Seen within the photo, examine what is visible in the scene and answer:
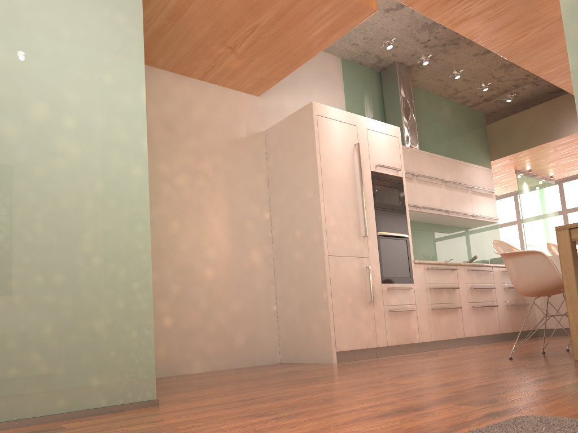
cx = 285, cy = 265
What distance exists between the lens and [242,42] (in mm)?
4005

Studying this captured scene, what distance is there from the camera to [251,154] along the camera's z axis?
4.79 meters

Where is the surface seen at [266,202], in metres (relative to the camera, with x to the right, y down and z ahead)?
(-0.19, -0.61, 4.82)

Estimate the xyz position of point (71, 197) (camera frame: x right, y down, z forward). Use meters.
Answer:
(-0.93, -0.29, 2.16)

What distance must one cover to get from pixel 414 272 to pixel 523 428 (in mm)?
3773

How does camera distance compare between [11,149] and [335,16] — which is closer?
[11,149]

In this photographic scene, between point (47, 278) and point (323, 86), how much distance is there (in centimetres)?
430

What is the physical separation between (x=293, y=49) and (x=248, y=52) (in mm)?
379

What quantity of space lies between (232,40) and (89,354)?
9.49 ft

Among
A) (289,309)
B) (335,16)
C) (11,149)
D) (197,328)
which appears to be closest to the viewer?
(11,149)

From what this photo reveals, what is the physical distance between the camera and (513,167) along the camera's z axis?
791 cm

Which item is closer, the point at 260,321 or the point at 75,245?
the point at 75,245

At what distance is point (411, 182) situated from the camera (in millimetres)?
5617

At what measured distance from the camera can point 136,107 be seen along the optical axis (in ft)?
7.91

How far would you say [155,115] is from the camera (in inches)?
166

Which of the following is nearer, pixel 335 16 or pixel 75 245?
pixel 75 245

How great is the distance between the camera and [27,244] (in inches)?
79.8

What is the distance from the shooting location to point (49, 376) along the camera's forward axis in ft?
6.58

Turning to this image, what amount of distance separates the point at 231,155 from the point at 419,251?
2.76 meters

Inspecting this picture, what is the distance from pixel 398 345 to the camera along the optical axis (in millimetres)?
4617

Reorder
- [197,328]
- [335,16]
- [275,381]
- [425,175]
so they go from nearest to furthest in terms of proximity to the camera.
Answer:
[275,381] < [335,16] < [197,328] < [425,175]

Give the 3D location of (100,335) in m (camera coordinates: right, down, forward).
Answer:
(-0.80, 0.31, 2.15)

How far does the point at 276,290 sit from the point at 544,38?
11.2 ft
